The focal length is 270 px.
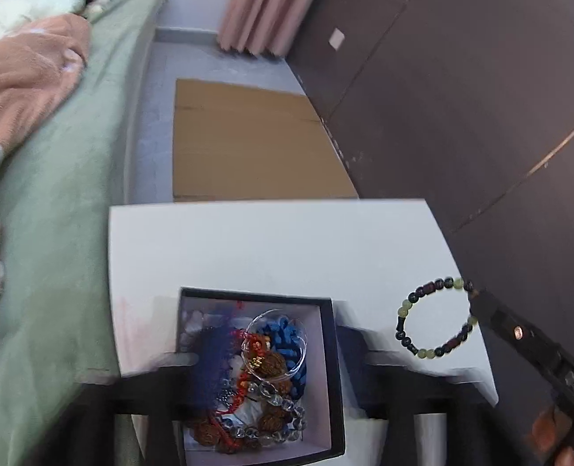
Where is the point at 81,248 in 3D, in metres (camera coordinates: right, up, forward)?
(-0.180, -0.013, 0.189)

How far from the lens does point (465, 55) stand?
1.851 ft

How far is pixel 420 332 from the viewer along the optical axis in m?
0.28

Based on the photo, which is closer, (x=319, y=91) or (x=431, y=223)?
(x=431, y=223)

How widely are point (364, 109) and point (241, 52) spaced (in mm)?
924

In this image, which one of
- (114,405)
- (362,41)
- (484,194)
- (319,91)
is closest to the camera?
(114,405)

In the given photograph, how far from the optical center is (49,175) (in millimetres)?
199

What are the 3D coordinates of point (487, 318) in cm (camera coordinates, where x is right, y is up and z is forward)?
(12.6, -5.2, 12.9)

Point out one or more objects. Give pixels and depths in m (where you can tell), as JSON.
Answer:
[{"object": "white table", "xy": [270, 244], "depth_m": 0.265}, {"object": "dark wardrobe", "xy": [478, 111], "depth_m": 0.579}, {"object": "dark square jewelry box", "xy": [337, 377]}, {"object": "bed", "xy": [58, 186], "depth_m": 0.200}]

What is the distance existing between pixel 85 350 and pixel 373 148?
41.19 inches

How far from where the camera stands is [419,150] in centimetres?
79.4

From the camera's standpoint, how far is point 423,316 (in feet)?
0.98

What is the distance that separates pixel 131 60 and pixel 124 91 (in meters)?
0.12

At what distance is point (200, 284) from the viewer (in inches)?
8.57

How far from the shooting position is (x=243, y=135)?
1003mm

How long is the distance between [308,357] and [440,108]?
2.756 ft

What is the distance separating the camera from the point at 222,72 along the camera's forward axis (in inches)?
47.24

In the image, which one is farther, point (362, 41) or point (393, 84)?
point (362, 41)
